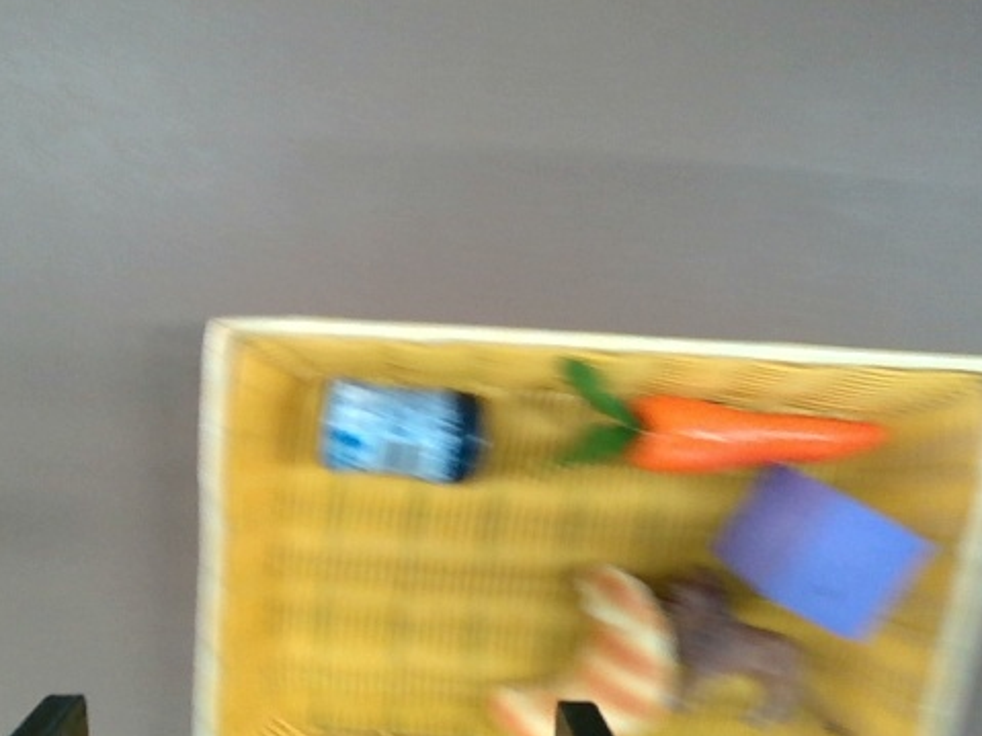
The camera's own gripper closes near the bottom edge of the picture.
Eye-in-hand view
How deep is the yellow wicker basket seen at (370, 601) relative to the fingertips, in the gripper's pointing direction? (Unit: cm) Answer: 28.9 cm
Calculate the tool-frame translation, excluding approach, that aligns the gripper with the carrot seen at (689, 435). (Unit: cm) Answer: 17.1 cm to the right and 2.8 cm up
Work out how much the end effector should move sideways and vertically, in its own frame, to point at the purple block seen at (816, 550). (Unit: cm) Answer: 22.9 cm to the right and 2.7 cm down
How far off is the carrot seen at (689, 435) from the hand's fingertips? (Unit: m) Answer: 0.300 m
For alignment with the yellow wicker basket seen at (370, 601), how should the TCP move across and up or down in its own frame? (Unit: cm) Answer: 0.6 cm to the right and 7.4 cm down
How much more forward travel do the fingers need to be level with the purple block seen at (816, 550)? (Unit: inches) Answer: 8.9 in
